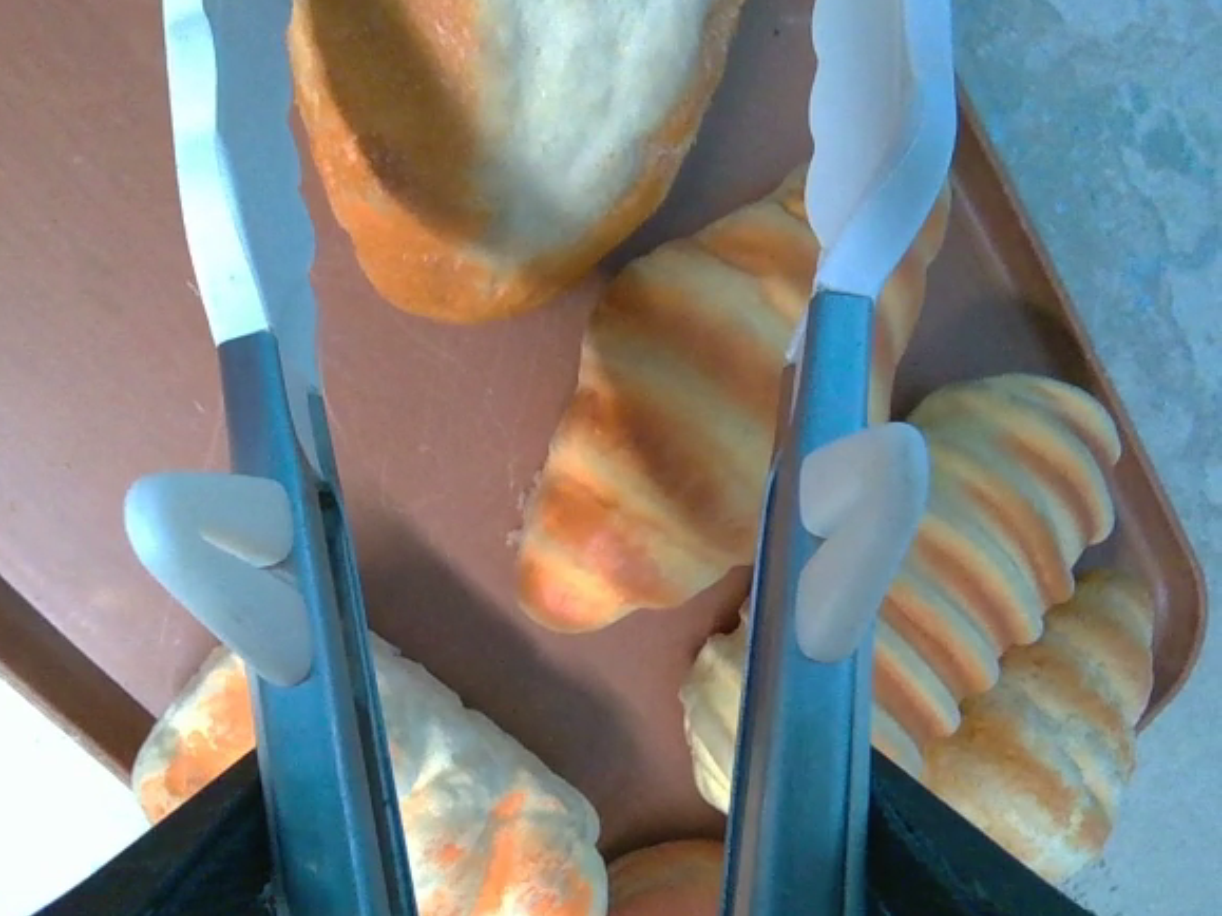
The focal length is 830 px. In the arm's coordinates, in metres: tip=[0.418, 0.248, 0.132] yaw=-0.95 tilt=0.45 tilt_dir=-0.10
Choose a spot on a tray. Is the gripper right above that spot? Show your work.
Tray: pixel (55, 340)
Where the gripper would land: (418, 552)
Error right in the picture ≈ -0.078 m
Error up in the picture ≈ 0.053 m
Picture right, in the arm's axes = (cos(yaw), sin(yaw)) = (cos(-0.95), sin(-0.95)) = (0.582, -0.813)
Picture up, in the arm's axes = (-sin(yaw), cos(yaw)) = (0.813, 0.582)
Move = error right · picture right + error up · picture up = -0.078 · (0.582, -0.813) + 0.053 · (0.813, 0.582) = (-0.002, 0.094) m
Target = tip + move = (0.418, 0.248) + (-0.002, 0.094) = (0.416, 0.342) m
Length of the move = √((-0.002)² + 0.094²) = 0.094 m
Lined up (within 0.02 m)? 0.094 ≥ 0.02, so no
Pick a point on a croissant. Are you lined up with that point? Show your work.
Croissant: pixel (642, 511)
Where the gripper would land: (418, 552)
Error right in the picture ≈ 0.045 m
Error up in the picture ≈ 0.013 m
Picture right, in the arm's axes = (cos(yaw), sin(yaw)) = (cos(-0.95), sin(-0.95)) = (0.582, -0.813)
Picture up, in the arm's axes = (-sin(yaw), cos(yaw)) = (0.813, 0.582)
Move = error right · picture right + error up · picture up = 0.045 · (0.582, -0.813) + 0.013 · (0.813, 0.582) = (0.037, -0.029) m
Target = tip + move = (0.418, 0.248) + (0.037, -0.029) = (0.455, 0.219) m
Length of the move = √(0.037² + (-0.029)²) = 0.047 m
Lined up (within 0.02 m)? 0.047 ≥ 0.02, so no
